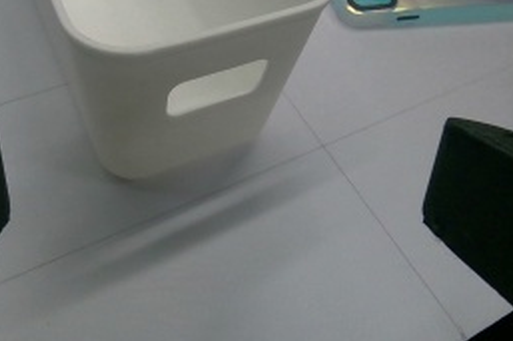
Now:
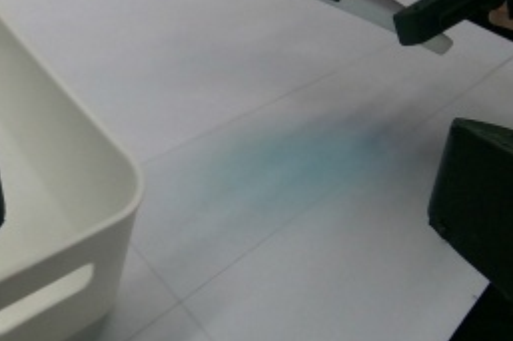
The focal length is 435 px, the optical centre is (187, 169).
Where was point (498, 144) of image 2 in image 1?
on the gripper
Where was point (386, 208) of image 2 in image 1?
out of view
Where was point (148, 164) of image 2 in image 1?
hidden
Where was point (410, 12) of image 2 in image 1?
moved
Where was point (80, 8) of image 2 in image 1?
out of view
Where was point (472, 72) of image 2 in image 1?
out of view
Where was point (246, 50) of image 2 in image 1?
out of view
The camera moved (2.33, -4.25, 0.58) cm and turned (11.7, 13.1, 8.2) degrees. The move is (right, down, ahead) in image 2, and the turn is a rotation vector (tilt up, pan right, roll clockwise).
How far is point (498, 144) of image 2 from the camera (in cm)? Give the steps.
Match in image 1: it moves with the camera, so can't triangulate
Estimated depth ≈ 7.2 cm
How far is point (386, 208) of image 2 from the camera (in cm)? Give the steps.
Match in image 1: out of view, so can't triangulate
Estimated depth ≈ 30.7 cm
